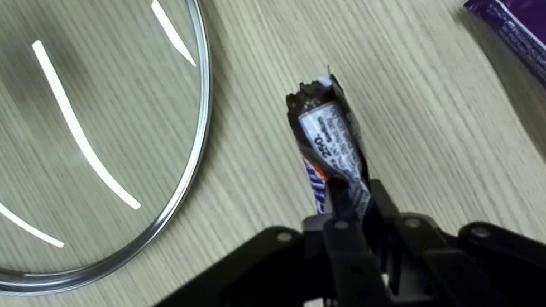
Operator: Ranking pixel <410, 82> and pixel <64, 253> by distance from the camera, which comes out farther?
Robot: pixel <64, 253>
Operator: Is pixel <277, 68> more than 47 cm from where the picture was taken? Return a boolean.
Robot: false
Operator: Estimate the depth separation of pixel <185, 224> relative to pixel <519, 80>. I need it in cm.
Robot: 3.9
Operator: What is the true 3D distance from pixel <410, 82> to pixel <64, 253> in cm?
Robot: 24.5
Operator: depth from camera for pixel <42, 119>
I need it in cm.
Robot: 27.0
